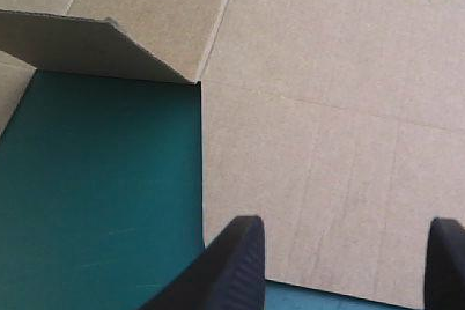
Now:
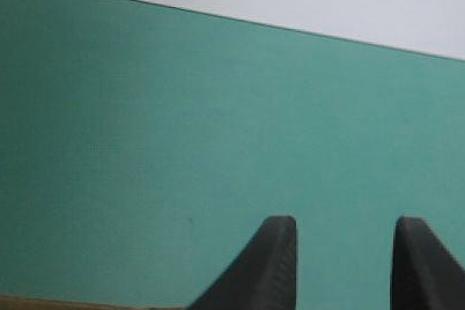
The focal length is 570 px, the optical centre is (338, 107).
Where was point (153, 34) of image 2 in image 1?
out of view
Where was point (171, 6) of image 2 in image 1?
out of view
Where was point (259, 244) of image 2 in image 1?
on the gripper
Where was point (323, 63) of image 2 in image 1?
out of view
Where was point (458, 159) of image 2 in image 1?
out of view
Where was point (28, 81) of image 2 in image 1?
out of view
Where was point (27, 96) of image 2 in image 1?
out of view
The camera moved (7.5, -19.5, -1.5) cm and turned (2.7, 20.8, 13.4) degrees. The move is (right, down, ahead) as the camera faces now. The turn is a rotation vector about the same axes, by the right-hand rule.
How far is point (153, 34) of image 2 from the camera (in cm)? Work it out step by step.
In image 1: out of view, so can't triangulate
Estimated depth ≈ 52.8 cm
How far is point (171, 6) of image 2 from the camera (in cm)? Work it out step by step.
In image 1: out of view, so can't triangulate
Estimated depth ≈ 54.6 cm
